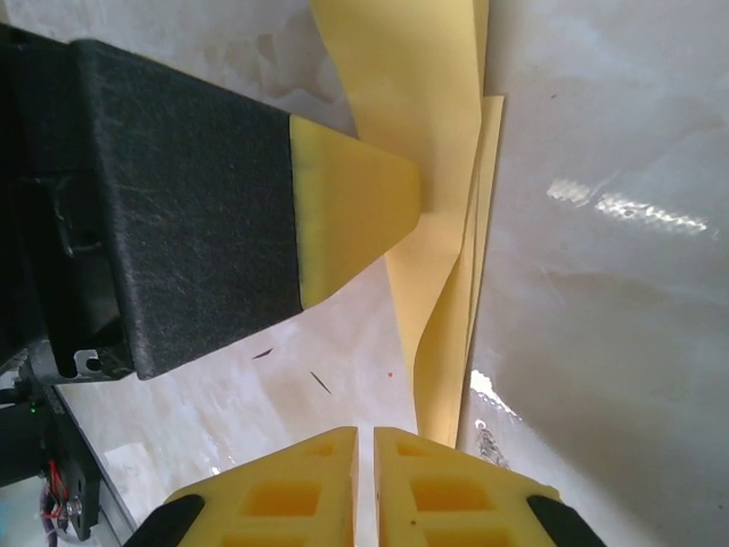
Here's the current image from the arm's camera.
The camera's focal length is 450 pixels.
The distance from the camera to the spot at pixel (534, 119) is 9.4 cm.
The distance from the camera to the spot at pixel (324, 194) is 7.6 cm.
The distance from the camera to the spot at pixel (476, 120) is 10.0 cm.
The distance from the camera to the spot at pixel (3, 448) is 34.1 cm.
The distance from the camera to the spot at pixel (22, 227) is 7.1 cm.
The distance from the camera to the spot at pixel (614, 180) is 8.4 cm.
